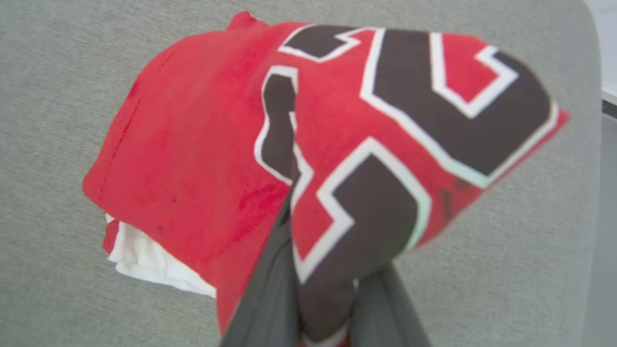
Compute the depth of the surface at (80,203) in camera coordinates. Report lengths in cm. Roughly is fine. Roughly 20 cm.
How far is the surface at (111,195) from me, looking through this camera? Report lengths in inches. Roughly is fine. About 6 in.
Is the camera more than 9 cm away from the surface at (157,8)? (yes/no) yes
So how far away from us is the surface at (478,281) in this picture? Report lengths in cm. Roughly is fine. Depth: 23 cm.
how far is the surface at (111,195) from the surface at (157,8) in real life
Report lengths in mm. Roughly 152 mm in a straight line.
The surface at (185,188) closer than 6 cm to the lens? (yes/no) no
